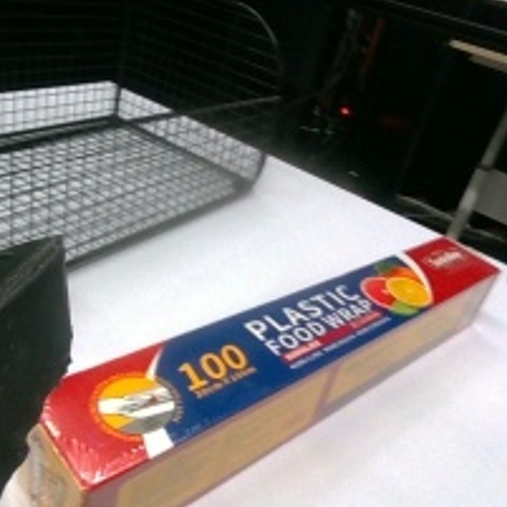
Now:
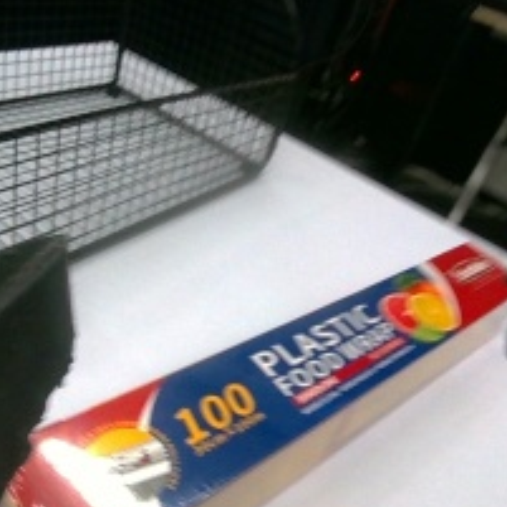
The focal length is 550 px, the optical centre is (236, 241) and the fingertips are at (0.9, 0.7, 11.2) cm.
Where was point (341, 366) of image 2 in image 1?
[324, 332]
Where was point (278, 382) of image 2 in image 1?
[268, 344]
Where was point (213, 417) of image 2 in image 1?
[211, 370]
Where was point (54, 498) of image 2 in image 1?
[75, 427]
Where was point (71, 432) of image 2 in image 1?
[89, 380]
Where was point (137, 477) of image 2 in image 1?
[146, 413]
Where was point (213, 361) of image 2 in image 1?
[210, 328]
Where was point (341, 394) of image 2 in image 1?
[324, 354]
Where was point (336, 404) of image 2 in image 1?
[320, 362]
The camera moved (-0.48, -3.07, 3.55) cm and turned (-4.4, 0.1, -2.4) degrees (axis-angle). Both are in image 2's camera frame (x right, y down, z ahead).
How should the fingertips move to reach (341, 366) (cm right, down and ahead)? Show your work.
Match in image 1: (324, 332)
Lens distortion: small
With the camera's turn undone = (324, 332) rotated by (4.4, -0.1, 2.4) degrees = (319, 293)
Shift in y = 293 − 366 = -73 px
Pixels from centre = 293 − 241 = 52 px
Depth = (focal length × move down − pixels from centre × move ahead) / shift = (550 × (-3.07) − 52 × 3.55) / (-73) = (-1688.5 − 184.6) / (-73) = -1873.1 / (-73) = 25.7 cm
Right of the camera = (x − centre x) × depth / focal length = (341 − 236) × 25.7 / 550 = 4.9 cm
Down from the camera = (y − centre y) × depth / focal length = (366 − 241) × 25.7 / 550 = 5.8 cm
From the fingertips = (right, down, depth) − fingertips = (4.9, 5.8, 25.7) − (0.9, 0.7, 11.2) = (4.0, 5.1, 14.5) cm
If I closed now, would that point be between the fingertips? no
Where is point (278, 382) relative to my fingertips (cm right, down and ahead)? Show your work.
Match in image 1: (268, 344)
Lens distortion: small
With the camera's turn undone = (268, 344) rotated by (4.4, -0.1, 2.4) degrees = (263, 302)
Shift in y = 302 − 382 = -80 px
Pixels from centre = 302 − 241 = 61 px
Depth = (focal length × move down − pixels from centre × move ahead) / shift = (550 × (-3.07) − 61 × 3.55) / (-80) = (-1688.5 − 216.55) / (-80) = -1905.05 / (-80) = 23.8 cm
Right of the camera = (x − centre x) × depth / focal length = (278 − 236) × 23.8 / 550 = 1.8 cm
Down from the camera = (y − centre y) × depth / focal length = (382 − 241) × 23.8 / 550 = 6.1 cm
From the fingertips = (right, down, depth) − fingertips = (1.8, 6.1, 23.8) − (0.9, 0.7, 11.2) = (0.9, 5.4, 12.6) cm
If I closed now, would that point be between the fingertips? no
